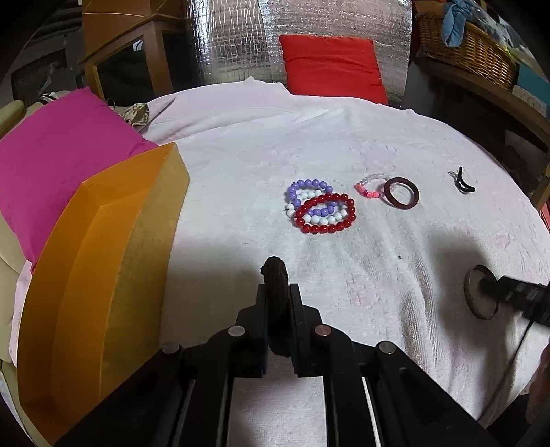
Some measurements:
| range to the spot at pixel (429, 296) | 14.7 centimetres. |
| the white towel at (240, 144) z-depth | 34.3 centimetres. |
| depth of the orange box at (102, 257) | 19.8 centimetres. |
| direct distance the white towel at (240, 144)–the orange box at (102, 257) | 28.2 centimetres. |
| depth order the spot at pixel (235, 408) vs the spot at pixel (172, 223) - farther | The spot at pixel (172, 223). |
